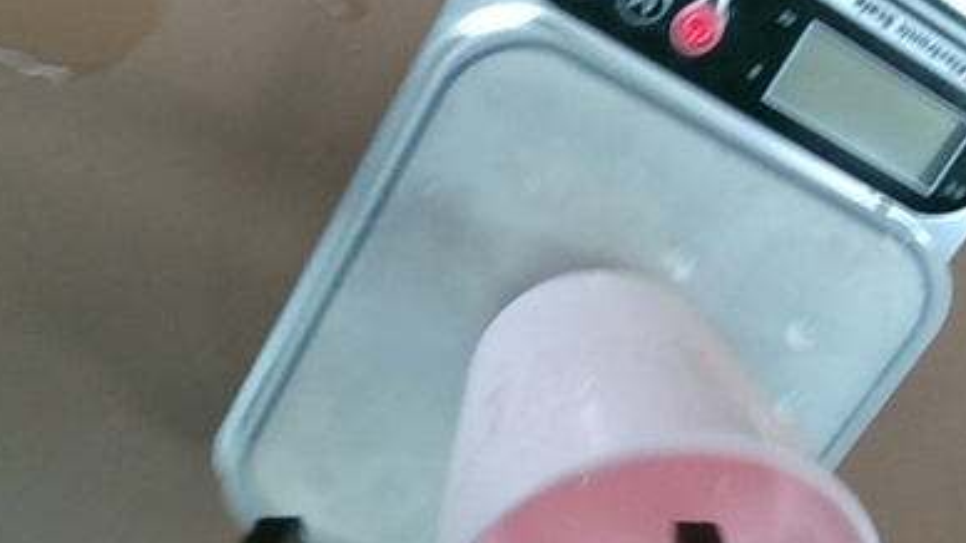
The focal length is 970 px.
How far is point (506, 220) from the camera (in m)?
0.226
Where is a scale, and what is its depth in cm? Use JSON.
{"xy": [685, 78], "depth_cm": 22.5}
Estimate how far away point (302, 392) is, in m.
0.238
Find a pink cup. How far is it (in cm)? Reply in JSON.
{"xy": [616, 427], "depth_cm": 16.1}
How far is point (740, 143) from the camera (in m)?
0.226
